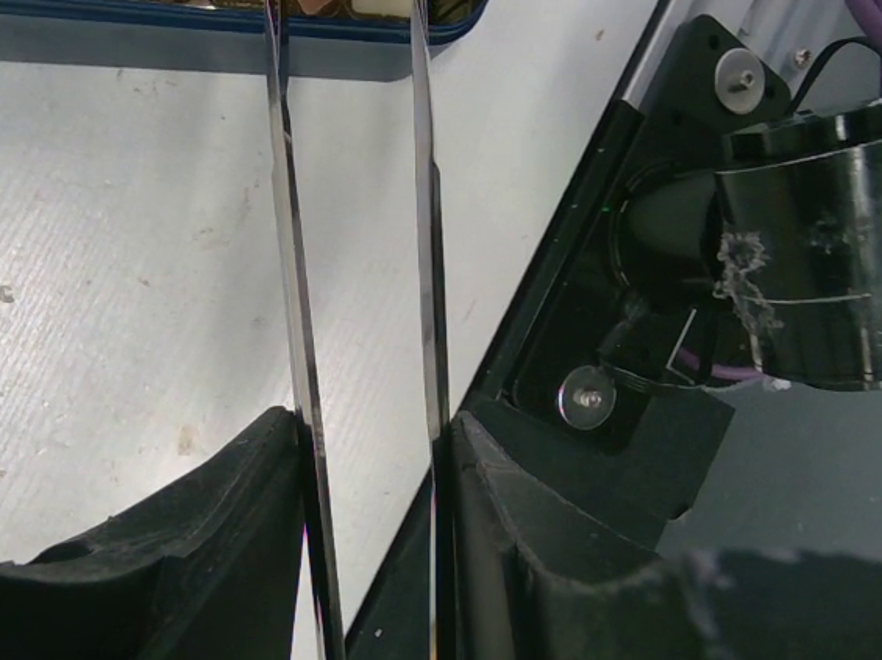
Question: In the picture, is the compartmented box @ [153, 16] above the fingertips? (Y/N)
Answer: Y.

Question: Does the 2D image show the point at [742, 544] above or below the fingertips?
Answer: Below.

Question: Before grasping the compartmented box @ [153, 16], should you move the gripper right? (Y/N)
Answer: N.

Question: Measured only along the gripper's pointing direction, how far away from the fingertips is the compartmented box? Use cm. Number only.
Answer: 11.0

